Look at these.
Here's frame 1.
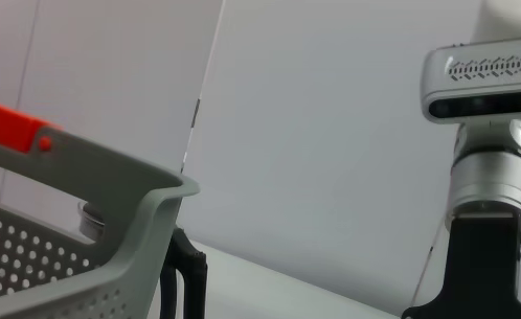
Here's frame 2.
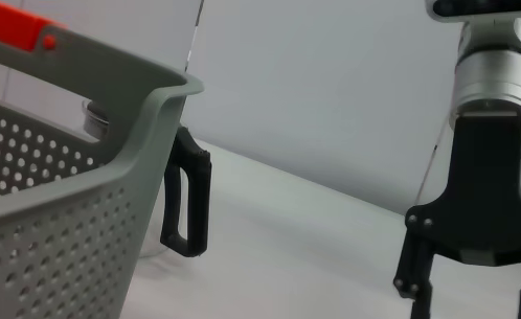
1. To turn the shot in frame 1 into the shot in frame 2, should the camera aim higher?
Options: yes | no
no
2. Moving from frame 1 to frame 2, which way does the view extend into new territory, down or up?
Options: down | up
down
